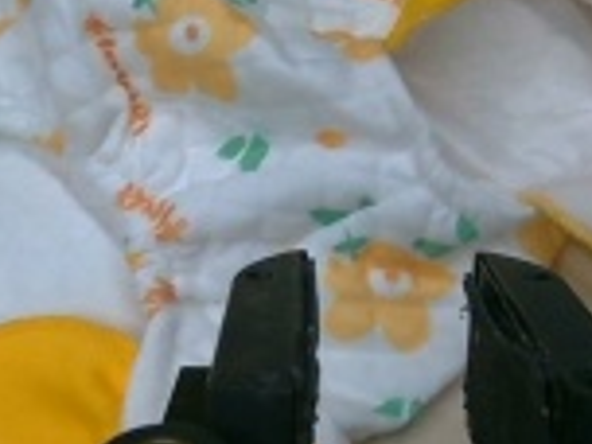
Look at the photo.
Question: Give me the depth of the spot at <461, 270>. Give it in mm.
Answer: It's roughly 185 mm from the lens.

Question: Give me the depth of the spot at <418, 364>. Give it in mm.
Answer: It's roughly 180 mm from the lens.

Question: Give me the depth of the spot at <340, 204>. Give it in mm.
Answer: It's roughly 183 mm from the lens.

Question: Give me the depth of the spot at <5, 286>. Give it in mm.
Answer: It's roughly 198 mm from the lens.

